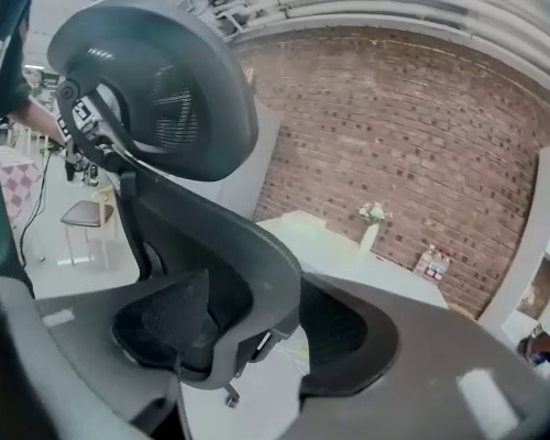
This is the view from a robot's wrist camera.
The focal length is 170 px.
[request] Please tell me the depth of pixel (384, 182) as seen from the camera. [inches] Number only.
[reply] 42.5
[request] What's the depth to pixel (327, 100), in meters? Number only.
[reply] 1.139
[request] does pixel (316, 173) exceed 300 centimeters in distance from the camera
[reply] no
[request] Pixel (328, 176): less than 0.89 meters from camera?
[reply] no
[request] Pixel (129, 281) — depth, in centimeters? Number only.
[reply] 98.0
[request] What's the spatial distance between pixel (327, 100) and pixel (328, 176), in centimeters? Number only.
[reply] 63.2
